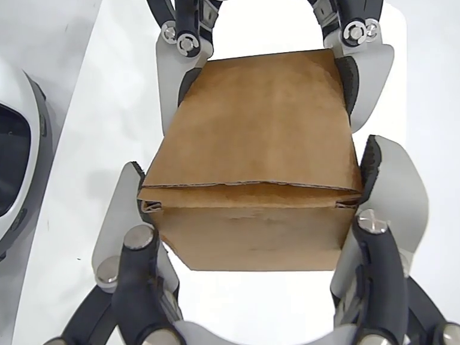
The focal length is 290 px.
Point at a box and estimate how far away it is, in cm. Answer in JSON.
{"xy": [253, 181], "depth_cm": 9.9}
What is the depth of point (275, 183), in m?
0.102
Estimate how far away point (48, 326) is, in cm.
33.9
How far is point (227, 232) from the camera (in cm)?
11.5
